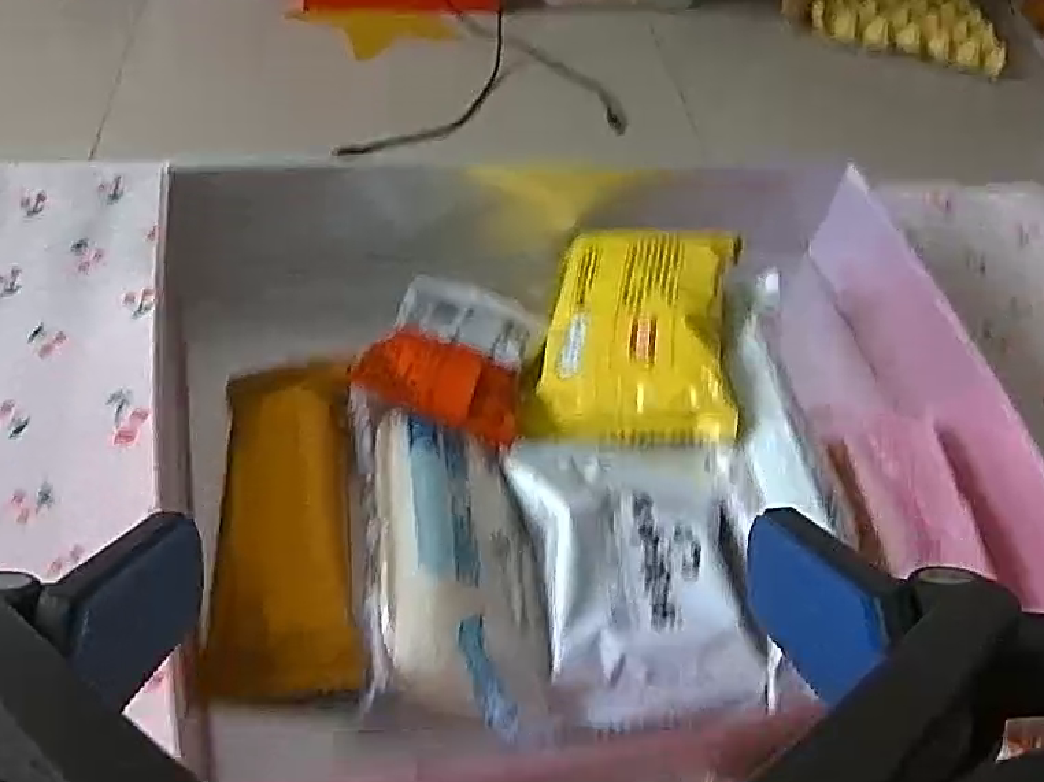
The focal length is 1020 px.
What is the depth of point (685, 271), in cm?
31.9
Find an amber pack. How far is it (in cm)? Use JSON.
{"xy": [285, 522], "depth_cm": 25.5}
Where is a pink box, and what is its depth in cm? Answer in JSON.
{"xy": [958, 411], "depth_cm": 30.7}
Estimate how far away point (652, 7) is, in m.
1.170
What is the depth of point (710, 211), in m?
0.369
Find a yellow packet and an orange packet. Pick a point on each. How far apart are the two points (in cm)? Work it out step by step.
Yellow packet: at (641, 337), depth ~ 29.9 cm
Orange packet: at (436, 378), depth ~ 28.9 cm
Difference across the image ~ 6.1 cm
Depth difference = 29.9 - 28.9 = 1.0 cm
Straight-line distance = sqrt(difference across the image**2 + depth difference**2) = sqrt(6.1**2 + 1.0**2) = 6.2 cm
